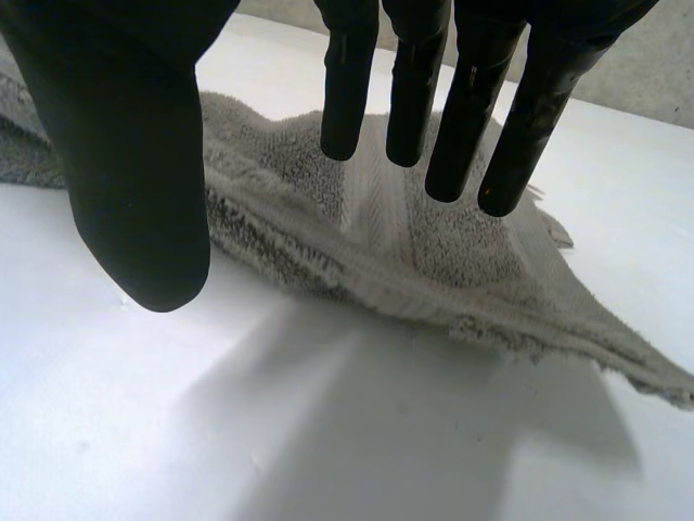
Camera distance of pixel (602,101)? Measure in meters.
0.577 m
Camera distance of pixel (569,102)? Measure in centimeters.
56.4 cm
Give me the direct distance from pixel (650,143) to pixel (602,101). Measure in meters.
0.123 m
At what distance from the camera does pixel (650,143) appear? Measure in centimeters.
48.6 cm
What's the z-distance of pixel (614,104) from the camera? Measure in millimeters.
573 mm
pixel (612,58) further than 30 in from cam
No
